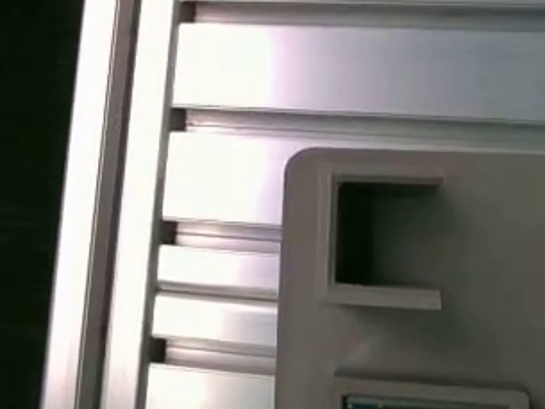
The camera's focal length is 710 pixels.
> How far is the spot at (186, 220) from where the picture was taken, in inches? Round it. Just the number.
9
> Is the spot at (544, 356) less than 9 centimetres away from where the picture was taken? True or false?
false
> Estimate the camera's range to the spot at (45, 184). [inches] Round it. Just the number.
46
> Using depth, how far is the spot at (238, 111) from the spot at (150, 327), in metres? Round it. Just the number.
0.08
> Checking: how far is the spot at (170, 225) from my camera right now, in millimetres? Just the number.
242
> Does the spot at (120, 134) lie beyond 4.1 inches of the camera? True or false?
true
